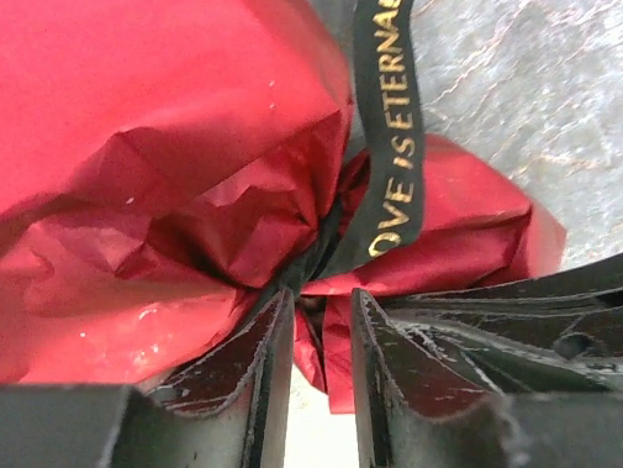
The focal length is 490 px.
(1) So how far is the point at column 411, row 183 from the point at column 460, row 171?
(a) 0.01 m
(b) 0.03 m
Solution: (b)
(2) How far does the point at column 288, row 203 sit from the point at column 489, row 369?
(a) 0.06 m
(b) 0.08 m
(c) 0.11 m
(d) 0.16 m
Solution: (b)
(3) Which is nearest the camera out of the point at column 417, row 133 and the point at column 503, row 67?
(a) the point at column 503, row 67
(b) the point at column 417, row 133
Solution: (b)
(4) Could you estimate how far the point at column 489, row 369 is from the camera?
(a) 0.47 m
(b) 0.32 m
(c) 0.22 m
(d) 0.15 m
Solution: (d)
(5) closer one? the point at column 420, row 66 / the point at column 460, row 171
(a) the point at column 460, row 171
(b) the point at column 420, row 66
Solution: (a)
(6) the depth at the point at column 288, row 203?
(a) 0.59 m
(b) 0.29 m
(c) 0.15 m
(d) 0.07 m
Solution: (c)
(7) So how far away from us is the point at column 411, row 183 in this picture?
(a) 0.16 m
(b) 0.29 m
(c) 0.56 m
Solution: (a)
